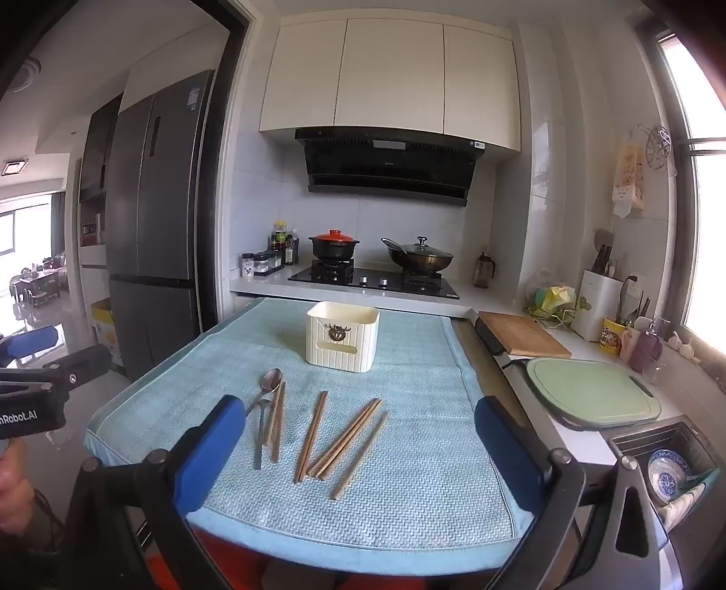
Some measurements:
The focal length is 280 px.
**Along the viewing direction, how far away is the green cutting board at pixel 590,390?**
I'd estimate 443 mm.

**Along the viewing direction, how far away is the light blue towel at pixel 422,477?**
I'd estimate 362 mm.

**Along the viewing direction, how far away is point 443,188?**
I'd estimate 1324 mm.

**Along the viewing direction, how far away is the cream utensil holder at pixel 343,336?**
I'd estimate 619 mm.

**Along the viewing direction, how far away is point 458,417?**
I'd estimate 500 mm.

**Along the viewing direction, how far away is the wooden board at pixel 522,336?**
I'd estimate 713 mm.

